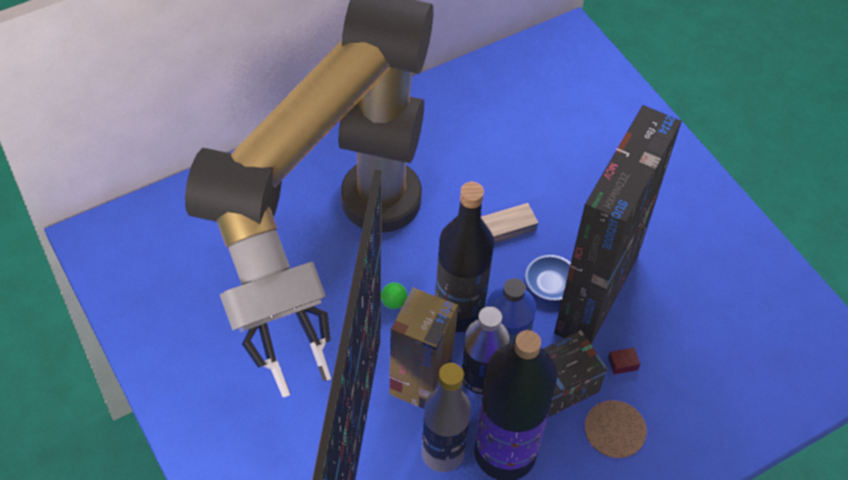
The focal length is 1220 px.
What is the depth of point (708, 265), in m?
1.885
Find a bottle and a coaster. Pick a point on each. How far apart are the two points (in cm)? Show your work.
Bottle: pixel (481, 349), depth ≈ 163.4 cm
Coaster: pixel (615, 429), depth ≈ 171.8 cm
Gap across the image ≈ 22.8 cm
Depth gap = 171.8 - 163.4 = 8.4 cm
Straight-line distance = √(gap across the image² + depth gap²) = √(22.8² + 8.4²) = 24.3 cm
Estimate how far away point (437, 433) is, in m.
1.582
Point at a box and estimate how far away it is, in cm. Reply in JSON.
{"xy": [420, 346], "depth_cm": 158.9}
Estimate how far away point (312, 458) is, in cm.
168.3
